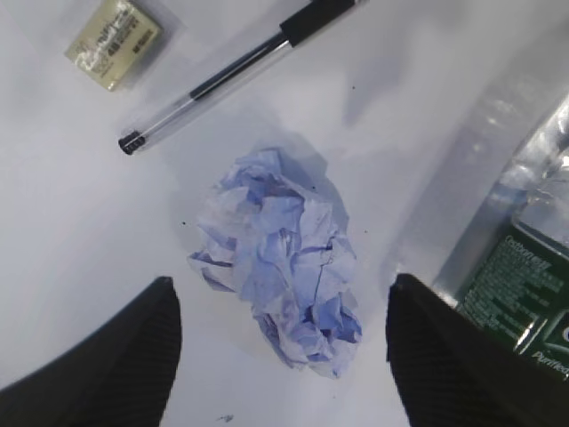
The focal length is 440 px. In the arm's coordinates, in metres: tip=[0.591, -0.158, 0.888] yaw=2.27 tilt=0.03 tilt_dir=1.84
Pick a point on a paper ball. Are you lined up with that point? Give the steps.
Paper ball: at (280, 250)
Where the gripper would land: (275, 217)
Offset right in the image ≈ 0.001 m
Offset up in the image ≈ -0.008 m
Image right, in the arm's axes = (cos(yaw), sin(yaw)) = (cos(2.27), sin(2.27)) = (-0.644, 0.765)
Image up, in the arm's axes = (-sin(yaw), cos(yaw)) = (-0.765, -0.644)
Move = offset right * image right + offset up * image up = 0.001 * (-0.644, 0.765) + (-0.008) * (-0.765, -0.644) = (0.005, 0.006) m
New position = tip + move = (0.591, -0.158) + (0.005, 0.006) = (0.596, -0.152) m
Length of the move = sqrt(0.005^2 + 0.006^2) = 0.008 m
Lined up (within 0.02 m)? 0.008 < 0.02, so yes
